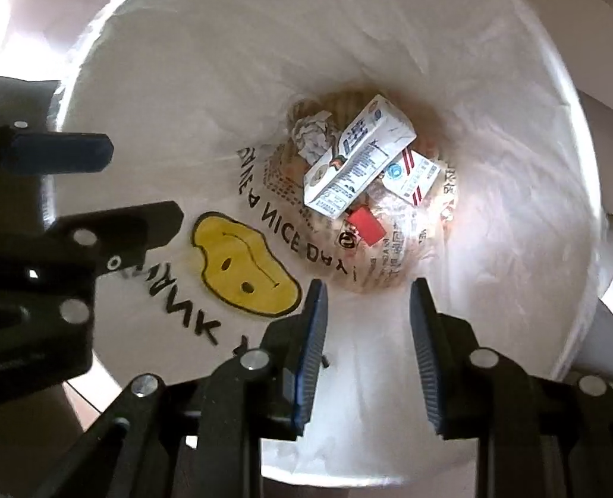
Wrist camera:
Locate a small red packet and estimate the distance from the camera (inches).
(364, 223), 14.9 inches
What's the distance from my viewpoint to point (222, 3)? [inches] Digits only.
6.1
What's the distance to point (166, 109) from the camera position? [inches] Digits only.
8.0
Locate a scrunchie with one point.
Not in frame.
